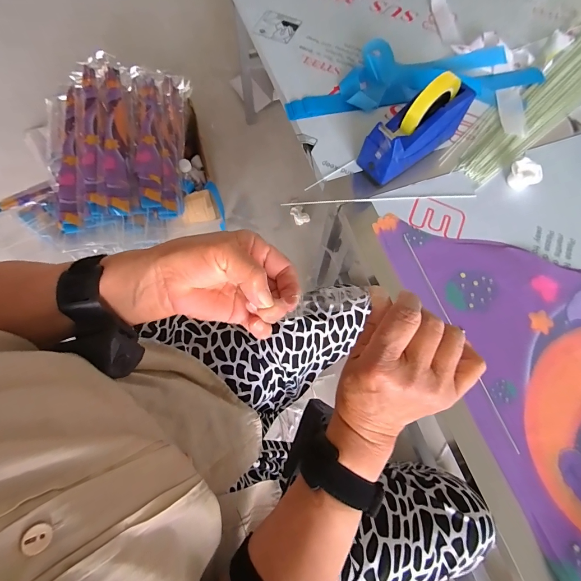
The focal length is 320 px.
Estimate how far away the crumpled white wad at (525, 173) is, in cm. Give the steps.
Opposite edges: (506, 177), (543, 177)
Physical span ≈ 6.7 cm
Apparent span = 543 - 506 = 37 px
Distance from the camera = focal length × physical span / apparent span = 320 × 6.7 / 37 = 57.9 cm
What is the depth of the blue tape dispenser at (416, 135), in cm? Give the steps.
Opposite edges: (363, 172), (468, 87)
Physical span ≈ 23.7 cm
Apparent span = √((468 - 363)² + (172 - 87)²) = 135 px
Distance from the camera = focal length × physical span / apparent span = 320 × 23.7 / 135 = 56.2 cm
